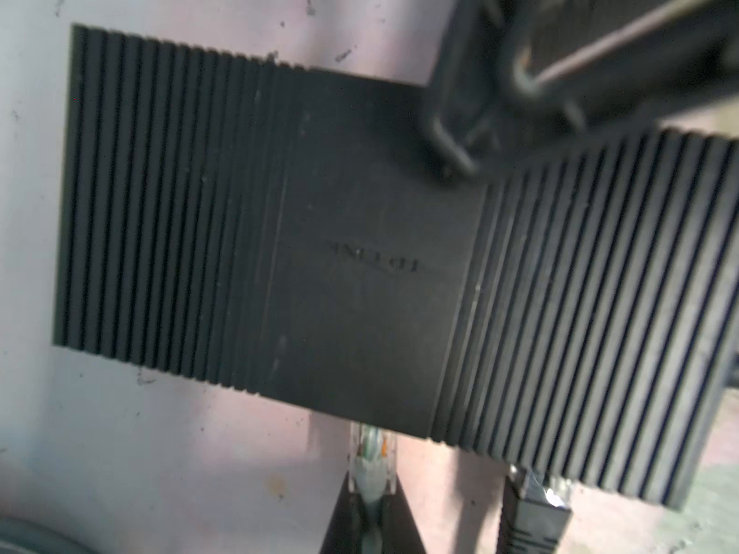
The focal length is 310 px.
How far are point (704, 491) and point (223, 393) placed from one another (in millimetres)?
146

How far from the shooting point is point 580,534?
8.9 cm

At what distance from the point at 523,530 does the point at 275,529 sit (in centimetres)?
7.7

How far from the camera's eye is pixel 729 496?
8.5 centimetres

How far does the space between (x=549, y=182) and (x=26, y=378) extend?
16.6 cm

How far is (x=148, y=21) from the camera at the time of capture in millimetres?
93

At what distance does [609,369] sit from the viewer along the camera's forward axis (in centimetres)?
6.0

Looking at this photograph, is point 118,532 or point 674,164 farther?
point 118,532

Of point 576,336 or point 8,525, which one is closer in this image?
point 576,336

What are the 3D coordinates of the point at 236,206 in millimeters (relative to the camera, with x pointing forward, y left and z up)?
(67, 28, 14)

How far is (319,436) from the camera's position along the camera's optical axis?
0.312ft

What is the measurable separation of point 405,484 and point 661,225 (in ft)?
0.29

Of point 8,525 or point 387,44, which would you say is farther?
point 8,525

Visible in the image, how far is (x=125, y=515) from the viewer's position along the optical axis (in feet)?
0.34

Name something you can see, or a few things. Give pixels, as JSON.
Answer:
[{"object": "clear plug", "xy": [372, 453]}, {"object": "switch", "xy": [369, 240]}]

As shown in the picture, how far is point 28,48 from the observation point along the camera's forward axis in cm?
9.8

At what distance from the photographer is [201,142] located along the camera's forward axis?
67mm

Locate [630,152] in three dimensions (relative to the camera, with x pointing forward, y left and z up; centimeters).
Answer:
(5.8, -4.7, 2.1)
